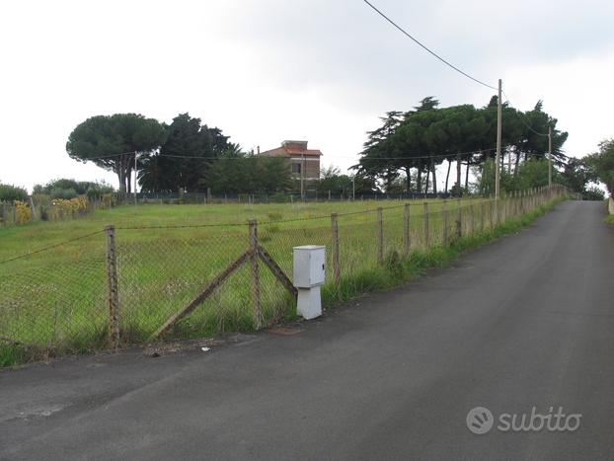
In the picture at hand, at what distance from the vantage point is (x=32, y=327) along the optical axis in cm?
646

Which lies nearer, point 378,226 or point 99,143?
point 378,226

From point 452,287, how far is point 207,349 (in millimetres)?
5803

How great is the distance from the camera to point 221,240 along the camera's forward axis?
16016 millimetres

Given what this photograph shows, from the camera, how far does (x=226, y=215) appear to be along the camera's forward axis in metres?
38.7

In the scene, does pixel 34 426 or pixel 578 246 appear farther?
pixel 578 246

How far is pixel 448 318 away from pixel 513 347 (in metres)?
1.59

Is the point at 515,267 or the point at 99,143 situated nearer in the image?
the point at 515,267

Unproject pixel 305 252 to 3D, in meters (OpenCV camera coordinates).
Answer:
(-0.02, 0.29, 7.36)

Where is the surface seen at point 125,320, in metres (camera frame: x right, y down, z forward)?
(-2.10, 1.04, 6.36)

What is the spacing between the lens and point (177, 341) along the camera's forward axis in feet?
20.9

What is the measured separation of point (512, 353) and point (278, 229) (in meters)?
15.2

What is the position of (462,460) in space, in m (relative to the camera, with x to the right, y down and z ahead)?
(1.01, 1.50, 3.57)

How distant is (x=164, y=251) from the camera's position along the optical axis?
45.1 feet

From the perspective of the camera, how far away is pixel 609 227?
25.8 metres

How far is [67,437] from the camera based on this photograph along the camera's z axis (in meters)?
3.90

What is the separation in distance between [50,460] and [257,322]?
11.8ft

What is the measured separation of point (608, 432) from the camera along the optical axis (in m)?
3.96

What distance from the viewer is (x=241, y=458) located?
3594 millimetres

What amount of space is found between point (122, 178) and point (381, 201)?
3829cm

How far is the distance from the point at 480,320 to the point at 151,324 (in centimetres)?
441

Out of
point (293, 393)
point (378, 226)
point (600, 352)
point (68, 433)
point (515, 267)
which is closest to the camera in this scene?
point (68, 433)

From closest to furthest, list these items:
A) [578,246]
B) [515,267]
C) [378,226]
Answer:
1. [378,226]
2. [515,267]
3. [578,246]
